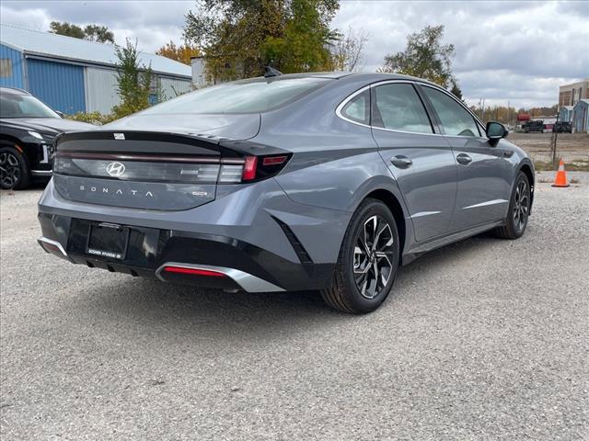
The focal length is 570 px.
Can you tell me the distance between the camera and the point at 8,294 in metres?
4.27

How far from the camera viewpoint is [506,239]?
5984 mm

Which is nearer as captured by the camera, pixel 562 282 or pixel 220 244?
pixel 220 244

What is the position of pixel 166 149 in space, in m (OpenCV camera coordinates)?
(-0.68, -0.38, 3.05)

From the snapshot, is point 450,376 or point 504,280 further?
point 504,280

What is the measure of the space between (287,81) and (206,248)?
1.62m

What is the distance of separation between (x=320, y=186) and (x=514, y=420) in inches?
60.6

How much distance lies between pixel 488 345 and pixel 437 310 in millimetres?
622

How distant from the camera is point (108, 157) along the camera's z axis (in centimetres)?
328

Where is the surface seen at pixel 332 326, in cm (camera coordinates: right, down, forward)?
(24, 65, 354)

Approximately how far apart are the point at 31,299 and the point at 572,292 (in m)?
3.92

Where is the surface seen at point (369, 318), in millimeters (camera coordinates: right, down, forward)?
(481, 628, 3684)

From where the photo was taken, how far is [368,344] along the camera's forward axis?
3248mm

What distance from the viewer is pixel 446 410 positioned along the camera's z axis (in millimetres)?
2529

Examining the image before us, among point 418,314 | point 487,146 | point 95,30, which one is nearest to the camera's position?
point 418,314

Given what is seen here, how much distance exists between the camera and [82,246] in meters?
3.33

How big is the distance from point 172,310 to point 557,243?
13.0ft

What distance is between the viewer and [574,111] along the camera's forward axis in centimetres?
6600

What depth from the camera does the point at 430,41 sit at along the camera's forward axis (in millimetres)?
55000

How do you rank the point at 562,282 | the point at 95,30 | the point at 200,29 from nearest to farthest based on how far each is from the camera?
the point at 562,282
the point at 200,29
the point at 95,30

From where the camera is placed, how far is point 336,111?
3.61 meters

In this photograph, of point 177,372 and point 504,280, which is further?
point 504,280

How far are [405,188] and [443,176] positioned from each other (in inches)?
23.1
